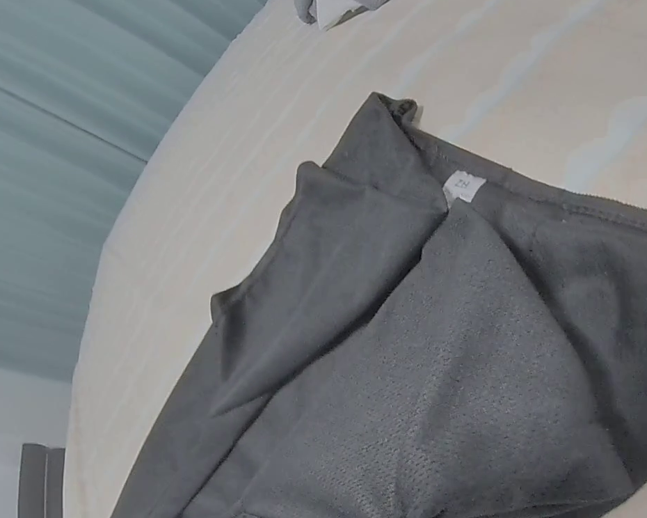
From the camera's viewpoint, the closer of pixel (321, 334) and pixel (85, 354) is pixel (321, 334).
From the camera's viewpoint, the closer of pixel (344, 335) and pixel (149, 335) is pixel (344, 335).
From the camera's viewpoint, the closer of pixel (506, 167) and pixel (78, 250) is pixel (506, 167).
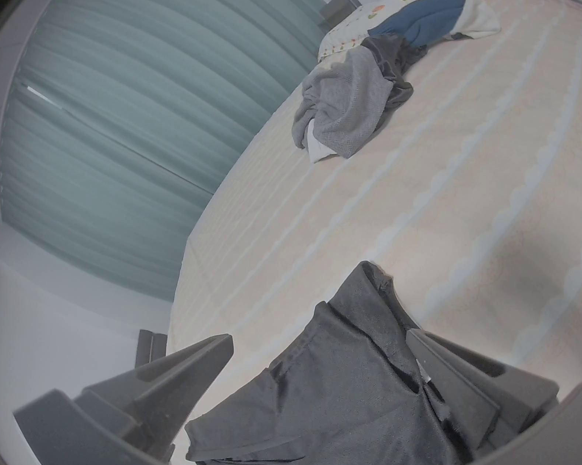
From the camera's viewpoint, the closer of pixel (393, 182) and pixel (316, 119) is pixel (393, 182).
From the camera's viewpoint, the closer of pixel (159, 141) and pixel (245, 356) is pixel (245, 356).
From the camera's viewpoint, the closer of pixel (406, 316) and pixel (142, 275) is pixel (406, 316).
